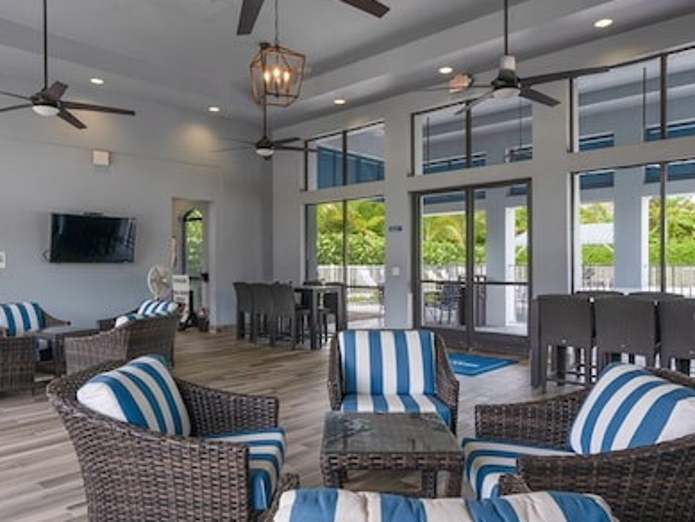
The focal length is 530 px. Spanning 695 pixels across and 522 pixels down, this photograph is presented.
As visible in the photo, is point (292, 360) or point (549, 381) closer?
point (549, 381)

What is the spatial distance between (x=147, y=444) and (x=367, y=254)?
7.57 meters

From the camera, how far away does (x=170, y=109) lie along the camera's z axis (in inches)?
348

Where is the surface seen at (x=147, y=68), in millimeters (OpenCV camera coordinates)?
(-2895, -2761, 7589)

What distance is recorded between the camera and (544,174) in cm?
689

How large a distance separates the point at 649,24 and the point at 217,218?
698 cm

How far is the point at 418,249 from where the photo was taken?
8411mm

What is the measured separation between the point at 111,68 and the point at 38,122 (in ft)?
4.25

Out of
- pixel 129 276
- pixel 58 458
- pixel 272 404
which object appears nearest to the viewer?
pixel 272 404

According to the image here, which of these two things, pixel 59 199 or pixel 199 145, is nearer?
pixel 59 199

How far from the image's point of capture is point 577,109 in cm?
683

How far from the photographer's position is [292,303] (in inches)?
303

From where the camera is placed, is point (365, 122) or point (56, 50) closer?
point (56, 50)

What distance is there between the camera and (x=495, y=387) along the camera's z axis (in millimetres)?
5405

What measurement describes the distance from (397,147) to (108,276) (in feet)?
16.3

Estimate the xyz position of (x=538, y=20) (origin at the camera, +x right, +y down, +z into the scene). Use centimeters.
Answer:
(205, -259, 582)

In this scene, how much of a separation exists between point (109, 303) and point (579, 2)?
7.38m

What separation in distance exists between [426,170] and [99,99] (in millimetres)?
5141

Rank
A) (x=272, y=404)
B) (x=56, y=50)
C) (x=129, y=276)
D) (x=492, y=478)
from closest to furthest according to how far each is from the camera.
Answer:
(x=492, y=478), (x=272, y=404), (x=56, y=50), (x=129, y=276)

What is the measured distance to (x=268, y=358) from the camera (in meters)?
6.99

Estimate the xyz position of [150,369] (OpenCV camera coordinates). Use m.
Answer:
(-0.91, 0.50, 2.40)

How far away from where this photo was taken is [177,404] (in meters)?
2.38

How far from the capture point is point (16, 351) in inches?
190
